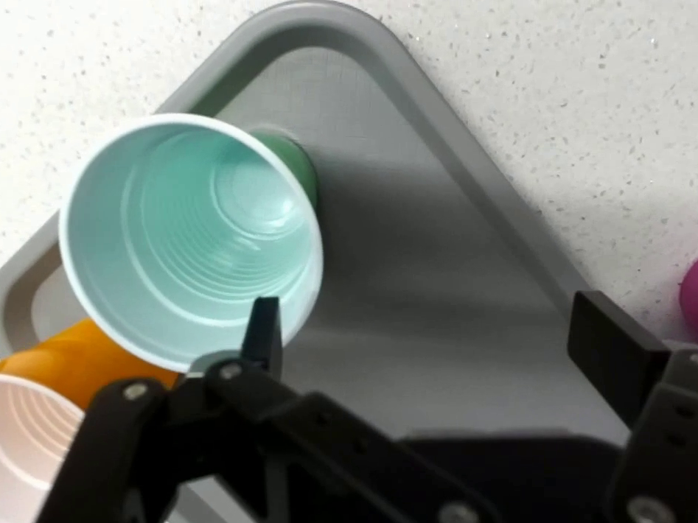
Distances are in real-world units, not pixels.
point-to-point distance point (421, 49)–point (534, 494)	231 mm.
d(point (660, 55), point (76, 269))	275 mm.
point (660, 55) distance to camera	261 mm.
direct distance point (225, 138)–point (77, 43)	93 mm.
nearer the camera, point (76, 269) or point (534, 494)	Point (534, 494).
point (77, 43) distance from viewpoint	276 mm.
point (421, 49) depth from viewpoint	267 mm.
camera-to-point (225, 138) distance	282 mm.
